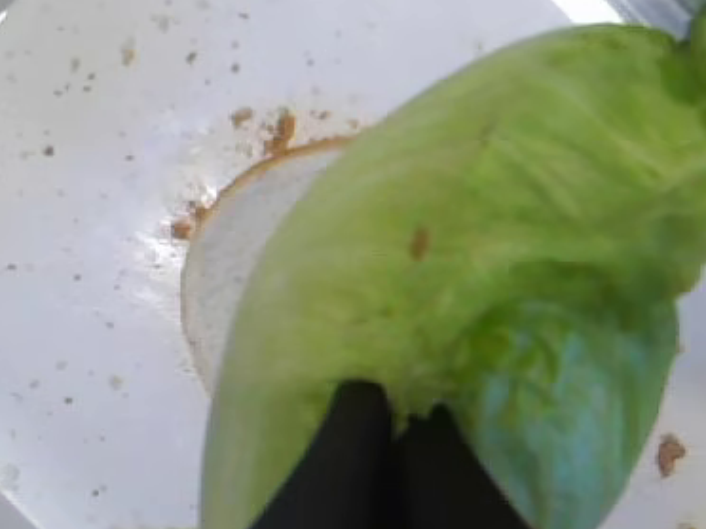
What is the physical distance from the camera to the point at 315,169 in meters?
0.225

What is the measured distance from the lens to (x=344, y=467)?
95 millimetres

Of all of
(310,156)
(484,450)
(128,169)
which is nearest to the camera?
(484,450)

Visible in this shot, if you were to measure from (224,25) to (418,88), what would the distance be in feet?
0.173

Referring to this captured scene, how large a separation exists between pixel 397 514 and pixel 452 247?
0.035 meters

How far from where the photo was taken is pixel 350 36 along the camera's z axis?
0.233 metres

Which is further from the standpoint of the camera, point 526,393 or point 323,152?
point 323,152

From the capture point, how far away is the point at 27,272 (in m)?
0.256

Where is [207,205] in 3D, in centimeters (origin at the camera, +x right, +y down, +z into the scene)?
(-3.8, -1.6, 24.5)

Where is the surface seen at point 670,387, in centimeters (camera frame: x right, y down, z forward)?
(8.1, 3.1, 23.5)

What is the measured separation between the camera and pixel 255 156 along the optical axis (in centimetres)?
24.1

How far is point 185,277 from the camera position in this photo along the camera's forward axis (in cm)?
23.4

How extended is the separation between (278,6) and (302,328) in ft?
0.443

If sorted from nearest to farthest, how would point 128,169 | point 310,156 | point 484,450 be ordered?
point 484,450
point 310,156
point 128,169

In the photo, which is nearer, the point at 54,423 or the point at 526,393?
the point at 526,393

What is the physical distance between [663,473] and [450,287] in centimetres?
14.8

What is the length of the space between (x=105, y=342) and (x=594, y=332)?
0.543 feet

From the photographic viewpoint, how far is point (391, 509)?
0.340ft

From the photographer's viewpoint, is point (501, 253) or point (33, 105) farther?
point (33, 105)

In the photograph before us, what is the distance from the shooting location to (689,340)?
0.233m

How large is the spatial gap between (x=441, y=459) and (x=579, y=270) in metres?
0.038

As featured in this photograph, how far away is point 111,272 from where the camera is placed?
0.252 m

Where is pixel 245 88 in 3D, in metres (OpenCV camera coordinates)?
(-0.028, -0.046, 0.239)
